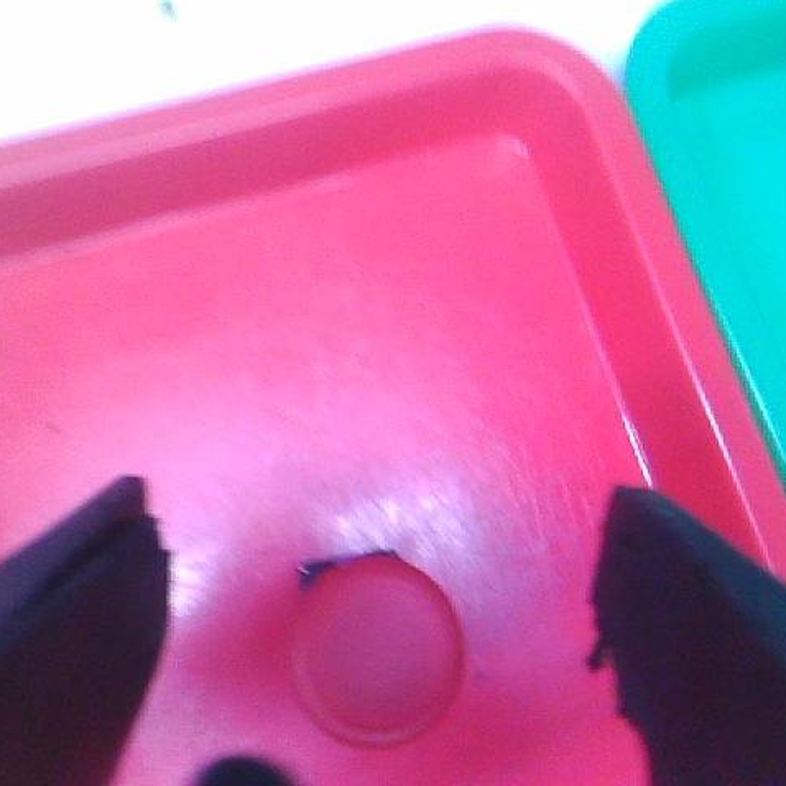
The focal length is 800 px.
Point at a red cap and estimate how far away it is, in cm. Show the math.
Pixel: (377, 647)
Edge pixels: (291, 648), (464, 648)
Size in pixels = 464 - 291 = 173 px
Real size ≈ 3.7 cm
Distance = focal length * real size / size in pixels = 800 * 3.7 / 173 = 17.1 cm
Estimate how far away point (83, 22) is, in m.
0.277
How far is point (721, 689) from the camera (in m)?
0.080
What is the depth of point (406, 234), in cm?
27.0
